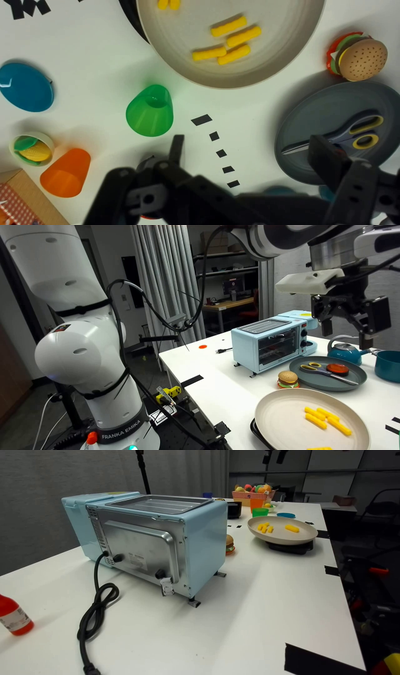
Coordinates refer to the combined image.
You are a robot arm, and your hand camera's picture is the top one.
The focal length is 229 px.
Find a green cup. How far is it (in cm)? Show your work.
Pixel: (150, 115)
Edges: (134, 130), (169, 95)
Span in pixels = √((169 − 134)² + (130 − 95)²) = 49 px
Actual span ≈ 8.9 cm
Distance = focal length × actual span / span in pixels = 229 × 8.9 / 49 = 41.6 cm
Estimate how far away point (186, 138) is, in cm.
49.5
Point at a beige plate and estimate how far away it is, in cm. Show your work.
Pixel: (187, 37)
Edges: (151, 44), (305, 44)
Span in pixels = 305 − 151 = 154 px
Actual span ≈ 22.7 cm
Distance = focal length × actual span / span in pixels = 229 × 22.7 / 154 = 33.8 cm
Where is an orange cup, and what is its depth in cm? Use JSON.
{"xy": [65, 173], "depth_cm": 43.4}
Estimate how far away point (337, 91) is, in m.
0.430
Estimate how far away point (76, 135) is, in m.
0.484
